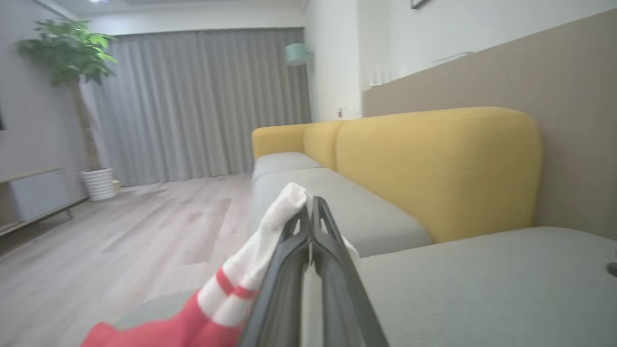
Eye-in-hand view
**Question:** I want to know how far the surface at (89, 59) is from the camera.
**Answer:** Around 2471 mm.

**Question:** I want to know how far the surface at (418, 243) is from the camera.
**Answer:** Around 700 mm.

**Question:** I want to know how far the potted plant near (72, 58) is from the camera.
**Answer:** Around 2343 mm.

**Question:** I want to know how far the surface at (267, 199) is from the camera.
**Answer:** Around 1058 mm.

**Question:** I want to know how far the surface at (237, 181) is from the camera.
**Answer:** Around 3222 mm.

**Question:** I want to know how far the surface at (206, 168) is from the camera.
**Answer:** Around 3718 mm.

